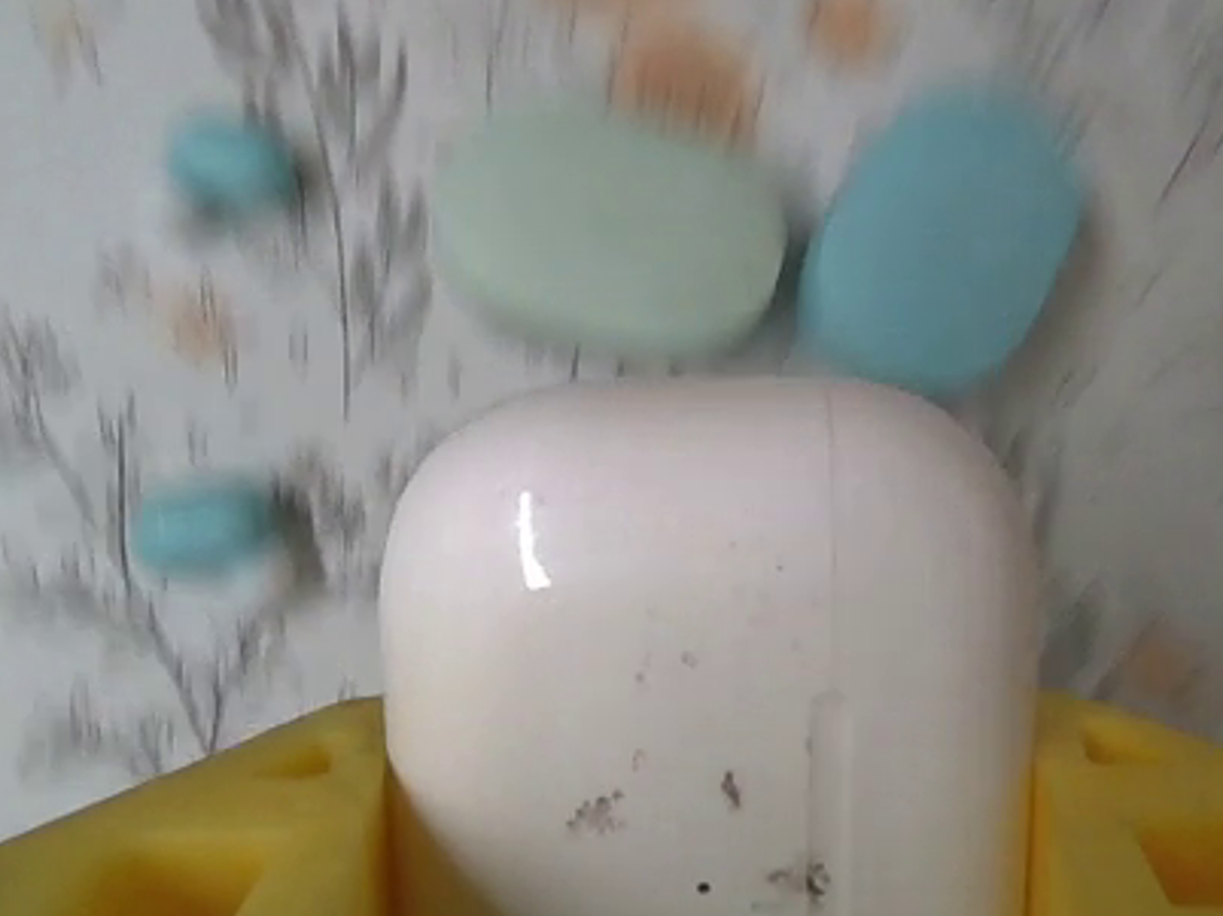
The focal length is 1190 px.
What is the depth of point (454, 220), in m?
0.19
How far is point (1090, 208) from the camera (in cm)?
24.0
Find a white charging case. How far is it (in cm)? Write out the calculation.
Location: (710, 628)
Endpoints: (387, 710), (1032, 710)
Apparent size = 1032 - 387 = 645 px
Real size ≈ 4.2 cm
Distance from the camera = focal length · real size / apparent size = 1190 · 4.2 / 645 = 7.7 cm
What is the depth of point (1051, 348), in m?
0.23
